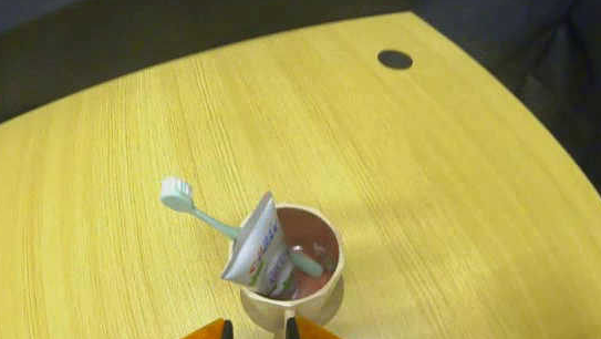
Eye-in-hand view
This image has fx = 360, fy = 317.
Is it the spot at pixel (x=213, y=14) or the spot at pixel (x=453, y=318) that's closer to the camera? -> the spot at pixel (x=453, y=318)
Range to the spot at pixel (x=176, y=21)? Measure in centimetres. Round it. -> 43 cm
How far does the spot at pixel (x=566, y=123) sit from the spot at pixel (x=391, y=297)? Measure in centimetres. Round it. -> 51 cm
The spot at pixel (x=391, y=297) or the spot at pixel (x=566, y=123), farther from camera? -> the spot at pixel (x=566, y=123)
